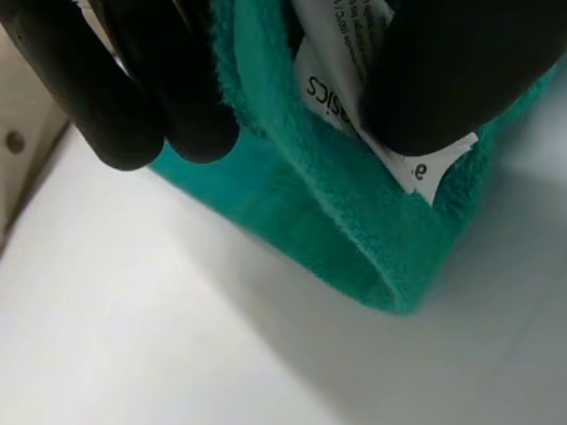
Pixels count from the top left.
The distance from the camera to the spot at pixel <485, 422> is 0.119 metres.
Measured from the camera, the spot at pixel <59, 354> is 0.262 metres away.
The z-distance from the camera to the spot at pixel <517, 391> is 0.118 metres.
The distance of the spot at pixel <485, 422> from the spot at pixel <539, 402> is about 0.011 metres.
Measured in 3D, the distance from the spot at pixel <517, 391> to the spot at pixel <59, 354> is 0.208 metres.
